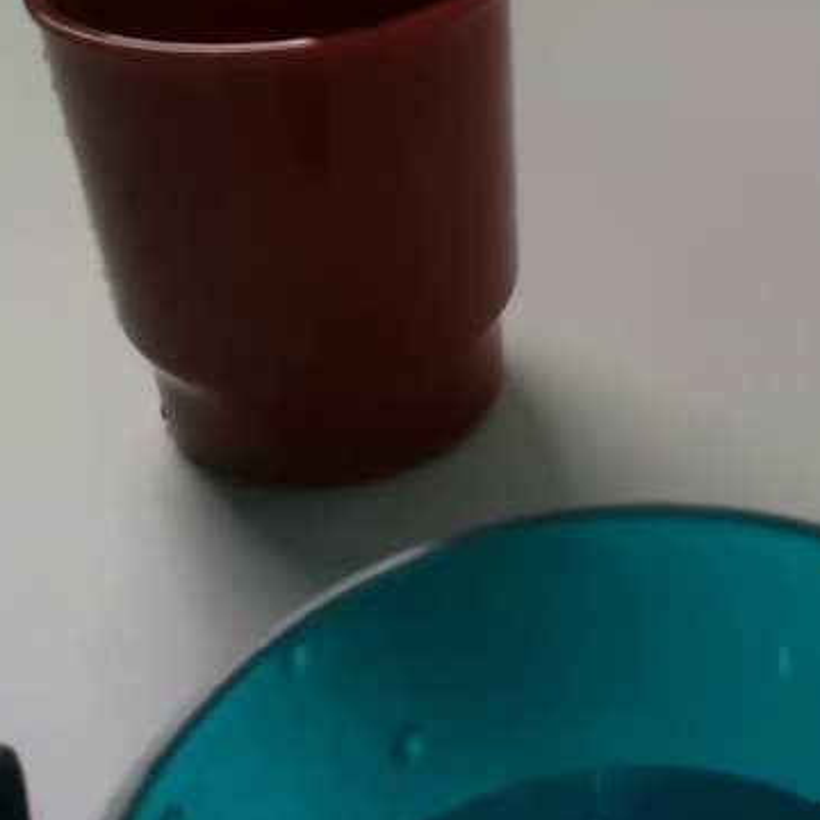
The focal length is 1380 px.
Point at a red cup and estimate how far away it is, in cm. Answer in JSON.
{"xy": [279, 62], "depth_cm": 20.4}
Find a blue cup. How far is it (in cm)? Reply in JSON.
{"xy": [702, 741], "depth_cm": 12.6}
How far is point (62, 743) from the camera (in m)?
0.223
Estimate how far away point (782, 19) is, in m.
0.440
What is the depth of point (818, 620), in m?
0.115
